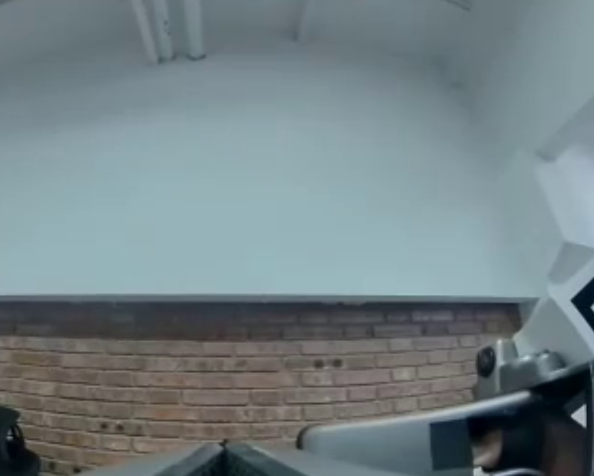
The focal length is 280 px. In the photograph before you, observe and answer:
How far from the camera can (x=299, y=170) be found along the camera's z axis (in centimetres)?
119.4

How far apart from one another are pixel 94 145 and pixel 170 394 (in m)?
1.094

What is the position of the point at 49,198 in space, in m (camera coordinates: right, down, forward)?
(-0.965, -0.214, 0.887)

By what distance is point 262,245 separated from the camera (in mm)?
996

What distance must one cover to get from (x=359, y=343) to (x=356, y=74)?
4.827 ft

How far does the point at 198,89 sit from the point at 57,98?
30.24 inches

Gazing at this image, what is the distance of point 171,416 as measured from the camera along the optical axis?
765 millimetres

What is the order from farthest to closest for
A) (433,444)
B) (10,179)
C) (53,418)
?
(10,179)
(53,418)
(433,444)

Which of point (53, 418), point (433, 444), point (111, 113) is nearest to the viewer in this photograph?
point (433, 444)

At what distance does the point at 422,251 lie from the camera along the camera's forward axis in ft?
3.805

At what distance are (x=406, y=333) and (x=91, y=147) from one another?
5.088 ft

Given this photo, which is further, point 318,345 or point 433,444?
point 318,345

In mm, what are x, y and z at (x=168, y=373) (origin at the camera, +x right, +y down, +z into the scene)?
(-433, 463, 831)

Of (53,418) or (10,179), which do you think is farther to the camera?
(10,179)

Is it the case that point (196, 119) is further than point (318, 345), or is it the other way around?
point (196, 119)

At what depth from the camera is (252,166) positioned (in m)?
1.151

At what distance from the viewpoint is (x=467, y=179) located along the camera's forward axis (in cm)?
145.2

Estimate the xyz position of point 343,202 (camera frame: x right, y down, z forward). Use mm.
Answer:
(181, -141, 1168)

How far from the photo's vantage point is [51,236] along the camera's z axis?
0.820m

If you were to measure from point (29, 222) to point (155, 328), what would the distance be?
683 mm

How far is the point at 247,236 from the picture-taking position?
99.9cm

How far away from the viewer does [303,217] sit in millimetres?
1091

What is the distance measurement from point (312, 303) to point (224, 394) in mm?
473
